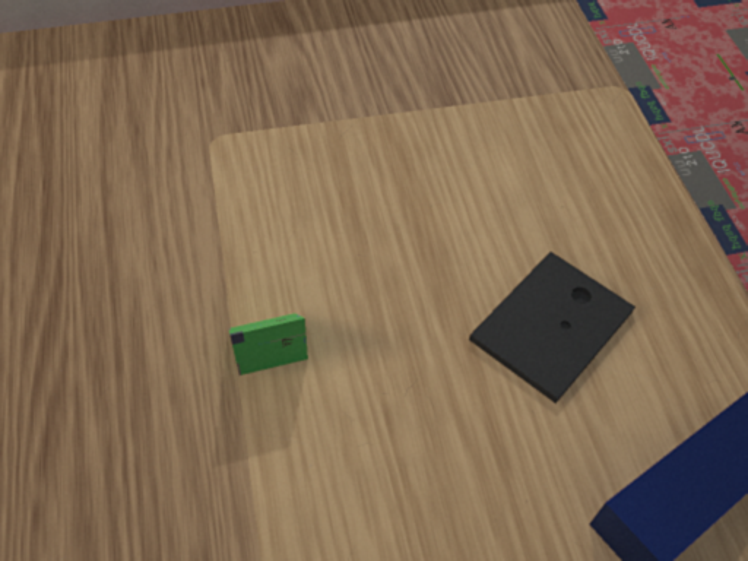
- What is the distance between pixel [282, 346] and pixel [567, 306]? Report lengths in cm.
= 24.6
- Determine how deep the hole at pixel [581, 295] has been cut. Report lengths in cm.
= 0.7
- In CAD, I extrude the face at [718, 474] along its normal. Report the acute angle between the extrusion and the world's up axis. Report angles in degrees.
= 13
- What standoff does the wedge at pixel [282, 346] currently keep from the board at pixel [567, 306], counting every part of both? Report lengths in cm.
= 13.5
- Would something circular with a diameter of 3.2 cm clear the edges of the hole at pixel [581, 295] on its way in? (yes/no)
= no
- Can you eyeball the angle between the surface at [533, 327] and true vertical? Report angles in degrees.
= 90
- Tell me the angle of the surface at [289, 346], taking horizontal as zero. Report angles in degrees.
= 90
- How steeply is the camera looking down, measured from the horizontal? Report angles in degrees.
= 55
